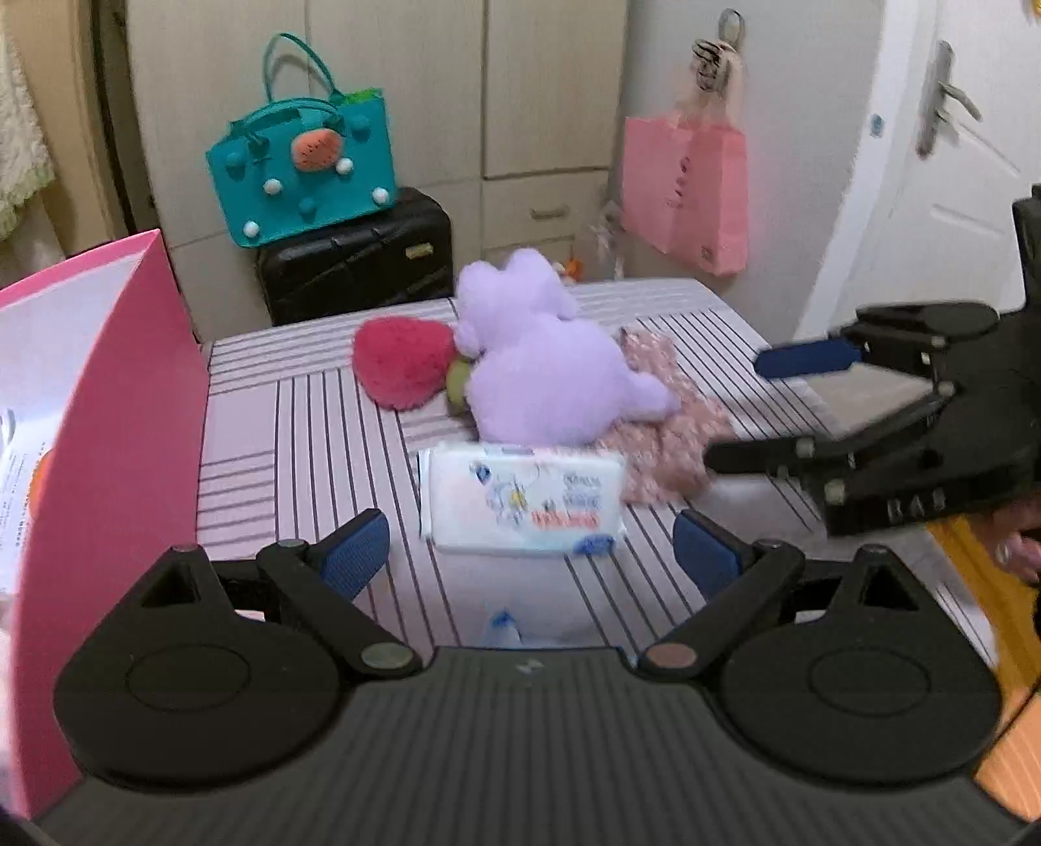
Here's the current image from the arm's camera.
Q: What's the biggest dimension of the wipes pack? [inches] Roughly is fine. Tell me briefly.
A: Probably 3 inches.
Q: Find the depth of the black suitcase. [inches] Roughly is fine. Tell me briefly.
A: Approximately 31 inches.
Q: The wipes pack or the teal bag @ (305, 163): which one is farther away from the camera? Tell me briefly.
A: It's the teal bag.
